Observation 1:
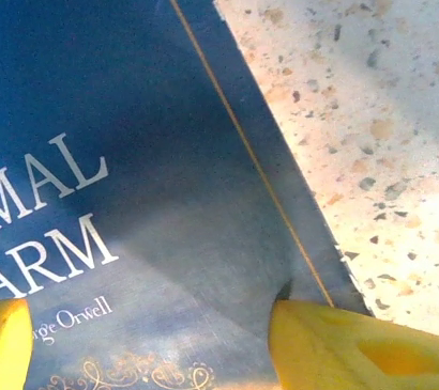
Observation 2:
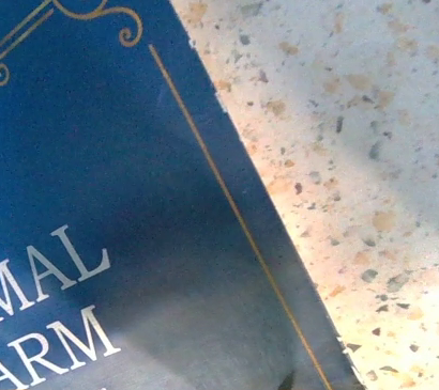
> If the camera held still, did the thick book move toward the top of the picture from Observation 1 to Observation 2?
no
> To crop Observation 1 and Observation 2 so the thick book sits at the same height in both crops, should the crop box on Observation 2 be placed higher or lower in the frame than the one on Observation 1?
lower
